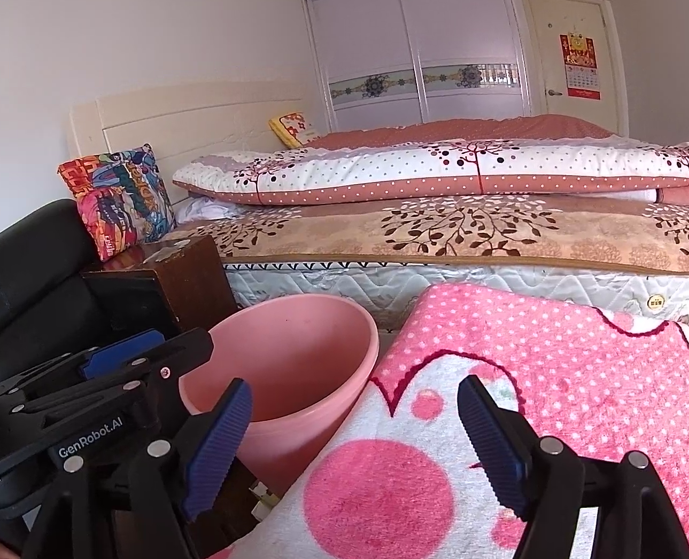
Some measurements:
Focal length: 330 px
From the camera's point of view, which is nearer: the bed located at [494, 233] or the pink spotted fleece blanket located at [574, 361]?
=> pink spotted fleece blanket
camera to the point at [532, 272] longer than camera to the point at [451, 109]? Return a boolean.
=> False
What's the length of the vector from the bed located at [494, 233] to the pink spotted fleece blanket located at [574, 361] in millimetres? Just the number.
=> 345
If you measured from the camera, would the point at [368, 21] or the point at [407, 357] be closer?
=> point at [407, 357]
I want to know how far the point at [183, 320] is from the camera. Give it in millimetres. Just the number.
=> 639
Can you tell me which is farther away, the point at [410, 85] or the point at [245, 101]?
=> point at [410, 85]
